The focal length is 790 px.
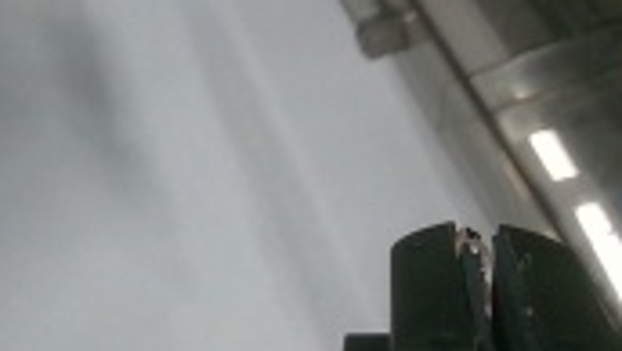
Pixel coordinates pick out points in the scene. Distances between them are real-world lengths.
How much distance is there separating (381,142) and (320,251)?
0.160 feet

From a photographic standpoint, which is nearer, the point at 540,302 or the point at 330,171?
the point at 540,302

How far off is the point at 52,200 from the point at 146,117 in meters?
0.044

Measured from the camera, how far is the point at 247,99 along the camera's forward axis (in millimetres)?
295

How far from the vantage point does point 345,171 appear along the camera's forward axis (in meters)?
0.275

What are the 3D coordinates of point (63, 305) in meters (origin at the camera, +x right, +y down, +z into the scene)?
(-0.076, 0.041, 0.252)

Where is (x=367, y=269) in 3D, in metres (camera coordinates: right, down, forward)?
(0.019, 0.031, 0.252)

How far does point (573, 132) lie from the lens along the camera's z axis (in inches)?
10.77

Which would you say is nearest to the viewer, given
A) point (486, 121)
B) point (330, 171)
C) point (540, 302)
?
point (540, 302)

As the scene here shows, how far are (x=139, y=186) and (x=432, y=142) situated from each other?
0.102 m

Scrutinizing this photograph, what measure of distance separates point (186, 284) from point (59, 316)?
0.129ft

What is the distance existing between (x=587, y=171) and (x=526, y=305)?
0.199 metres

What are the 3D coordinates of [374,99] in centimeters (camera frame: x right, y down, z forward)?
(2.4, -2.7, 29.3)

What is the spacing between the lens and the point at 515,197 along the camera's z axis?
0.537ft

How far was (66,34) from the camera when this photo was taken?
0.318 metres

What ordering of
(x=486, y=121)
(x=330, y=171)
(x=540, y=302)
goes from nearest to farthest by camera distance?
(x=540, y=302)
(x=486, y=121)
(x=330, y=171)

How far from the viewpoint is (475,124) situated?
0.564 feet

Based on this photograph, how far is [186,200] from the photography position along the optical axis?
27.1cm

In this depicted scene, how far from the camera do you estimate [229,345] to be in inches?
9.47

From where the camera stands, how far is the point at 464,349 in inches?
2.93

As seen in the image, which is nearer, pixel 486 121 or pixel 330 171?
pixel 486 121

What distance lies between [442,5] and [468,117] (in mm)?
155
